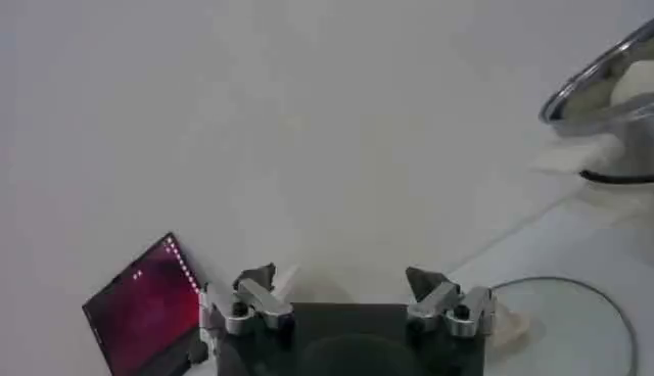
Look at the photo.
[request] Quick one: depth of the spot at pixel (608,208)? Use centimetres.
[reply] That's 31.2 cm.
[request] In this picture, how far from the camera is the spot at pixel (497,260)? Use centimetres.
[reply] Somewhere near 62.9 cm.
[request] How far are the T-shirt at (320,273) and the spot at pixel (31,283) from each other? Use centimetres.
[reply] The camera can't see the T-shirt from here.
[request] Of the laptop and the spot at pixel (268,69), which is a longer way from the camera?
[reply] I'd go with the laptop.
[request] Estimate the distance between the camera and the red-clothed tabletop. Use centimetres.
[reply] I'd need a view that shows the red-clothed tabletop, and this one doesn't.
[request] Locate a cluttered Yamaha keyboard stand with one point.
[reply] No cluttered Yamaha keyboard stand in view, so I can't say.
